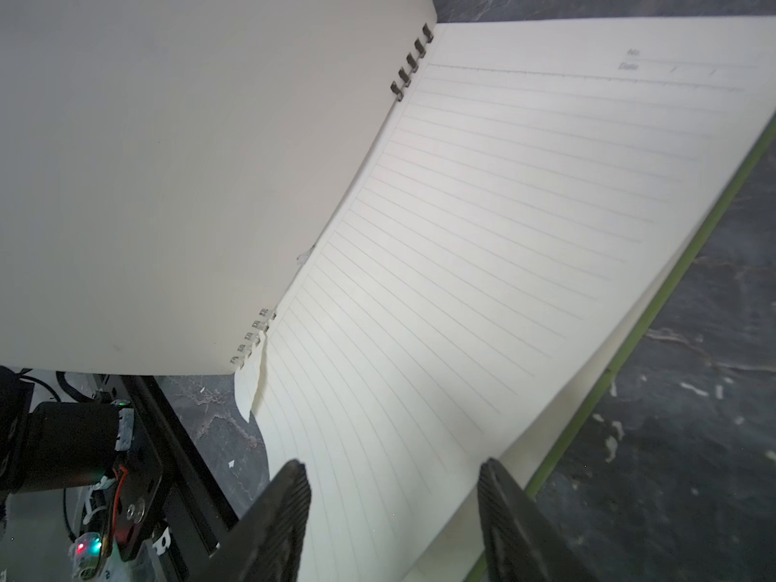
Suppose a tracker confused the two and placed the cream top page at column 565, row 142 at the cream notebook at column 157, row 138's location. In the image, is its error toward the left or right? left
Sweeping left in the camera image, does the gripper travel toward or away from the cream notebook? toward
